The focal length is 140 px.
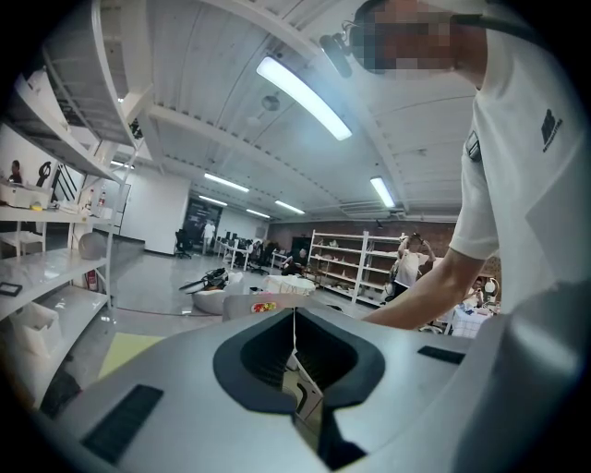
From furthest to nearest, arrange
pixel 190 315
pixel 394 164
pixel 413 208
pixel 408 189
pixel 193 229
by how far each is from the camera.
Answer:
1. pixel 193 229
2. pixel 413 208
3. pixel 408 189
4. pixel 394 164
5. pixel 190 315

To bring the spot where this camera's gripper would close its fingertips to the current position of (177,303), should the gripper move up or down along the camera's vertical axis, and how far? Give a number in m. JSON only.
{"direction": "down", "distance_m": 0.934}

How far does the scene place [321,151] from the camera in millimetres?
2275

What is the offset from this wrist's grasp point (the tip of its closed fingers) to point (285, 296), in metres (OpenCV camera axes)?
(-0.033, 0.128, 0.320)

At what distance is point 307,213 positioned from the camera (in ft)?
18.215

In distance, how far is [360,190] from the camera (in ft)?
10.968

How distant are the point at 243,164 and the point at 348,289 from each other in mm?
4541

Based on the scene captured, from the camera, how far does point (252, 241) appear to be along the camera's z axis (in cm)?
521.7

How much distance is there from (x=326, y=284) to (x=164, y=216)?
20.341 ft

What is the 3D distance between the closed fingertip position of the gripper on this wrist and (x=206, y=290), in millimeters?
2263

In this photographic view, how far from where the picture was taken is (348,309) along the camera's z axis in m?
2.977

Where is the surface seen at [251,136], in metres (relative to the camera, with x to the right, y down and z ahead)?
(-0.765, -1.898, 2.155)

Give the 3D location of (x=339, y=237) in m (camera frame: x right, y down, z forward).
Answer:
(1.627, -0.066, 4.812)

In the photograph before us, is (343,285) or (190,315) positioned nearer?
(190,315)

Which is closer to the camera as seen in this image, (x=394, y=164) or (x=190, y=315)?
(x=190, y=315)

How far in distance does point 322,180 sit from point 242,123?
2216 millimetres

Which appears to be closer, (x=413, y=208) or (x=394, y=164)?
(x=394, y=164)

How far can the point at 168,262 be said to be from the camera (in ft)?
11.080

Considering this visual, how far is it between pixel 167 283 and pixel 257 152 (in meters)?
3.221

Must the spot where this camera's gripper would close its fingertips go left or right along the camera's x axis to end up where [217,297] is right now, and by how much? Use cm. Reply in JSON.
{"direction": "left", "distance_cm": 105.8}

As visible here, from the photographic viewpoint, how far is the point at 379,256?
3.819m

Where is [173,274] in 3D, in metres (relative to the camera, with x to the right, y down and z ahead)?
(-2.873, 0.838, 2.675)

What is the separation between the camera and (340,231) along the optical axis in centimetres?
507.7

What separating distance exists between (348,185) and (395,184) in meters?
1.160

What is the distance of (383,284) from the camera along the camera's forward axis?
355.3 centimetres

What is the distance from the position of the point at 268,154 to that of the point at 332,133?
168.0 centimetres

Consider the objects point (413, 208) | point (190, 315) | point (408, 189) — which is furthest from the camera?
point (413, 208)
